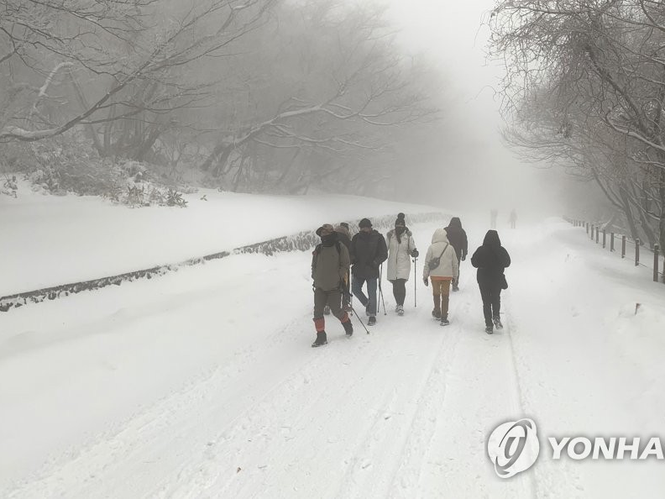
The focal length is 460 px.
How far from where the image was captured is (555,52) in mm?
6816

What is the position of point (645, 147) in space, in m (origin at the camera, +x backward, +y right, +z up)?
(-8.79, 6.37, 2.08)

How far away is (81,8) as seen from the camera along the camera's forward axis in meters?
5.93

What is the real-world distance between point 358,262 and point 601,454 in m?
4.81

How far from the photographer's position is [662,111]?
8.06 metres

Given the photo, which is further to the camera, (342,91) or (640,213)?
(342,91)

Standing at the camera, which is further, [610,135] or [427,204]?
[427,204]

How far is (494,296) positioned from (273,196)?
603 inches

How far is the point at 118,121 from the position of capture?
19396 millimetres

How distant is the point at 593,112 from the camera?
8.89 meters

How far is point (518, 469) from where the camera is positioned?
339cm

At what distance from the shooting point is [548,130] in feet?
53.9

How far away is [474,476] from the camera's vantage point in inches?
131

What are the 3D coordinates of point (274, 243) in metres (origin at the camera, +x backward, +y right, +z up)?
(-12.63, -1.56, 0.17)

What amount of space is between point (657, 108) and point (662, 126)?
451 mm

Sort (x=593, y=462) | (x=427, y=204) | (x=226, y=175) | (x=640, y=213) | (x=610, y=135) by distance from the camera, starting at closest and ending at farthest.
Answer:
1. (x=593, y=462)
2. (x=610, y=135)
3. (x=640, y=213)
4. (x=226, y=175)
5. (x=427, y=204)

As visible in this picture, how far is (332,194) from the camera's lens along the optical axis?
1282 inches

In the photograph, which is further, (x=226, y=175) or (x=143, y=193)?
(x=226, y=175)

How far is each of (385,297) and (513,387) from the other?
5.33 metres

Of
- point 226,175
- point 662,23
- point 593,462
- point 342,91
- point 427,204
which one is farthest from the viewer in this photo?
point 427,204

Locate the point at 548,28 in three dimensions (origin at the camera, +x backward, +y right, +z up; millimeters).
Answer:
(-6363, 3131, 3189)

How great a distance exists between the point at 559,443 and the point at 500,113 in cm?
515

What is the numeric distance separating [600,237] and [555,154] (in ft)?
42.5
